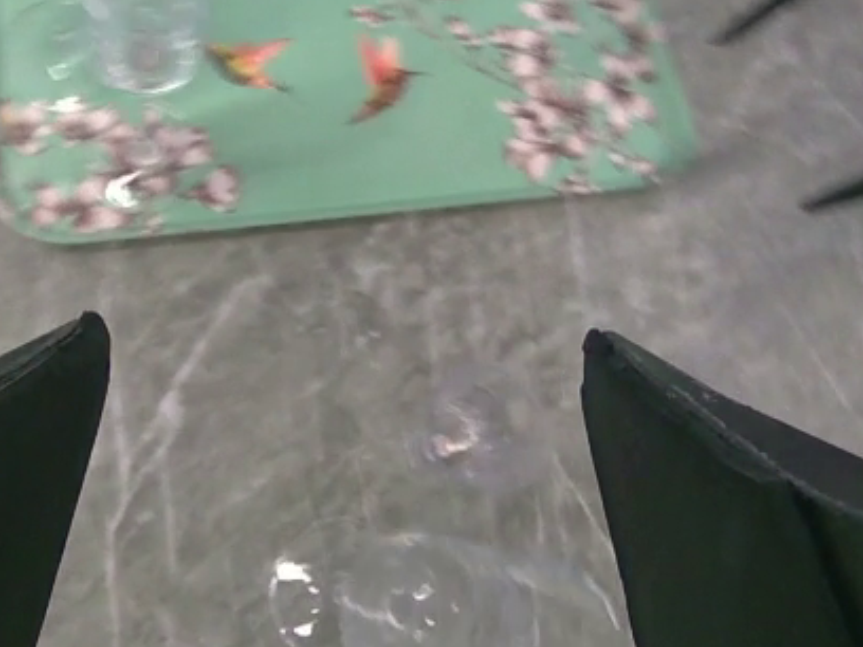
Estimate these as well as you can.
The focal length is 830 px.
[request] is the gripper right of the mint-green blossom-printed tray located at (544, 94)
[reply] no
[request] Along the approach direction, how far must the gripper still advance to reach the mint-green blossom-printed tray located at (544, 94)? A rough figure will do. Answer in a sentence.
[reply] Depth-wise, along the approach, the mint-green blossom-printed tray located at (544, 94) lies in front of the fingers by 36 cm.
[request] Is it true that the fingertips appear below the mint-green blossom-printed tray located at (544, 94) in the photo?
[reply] Yes.
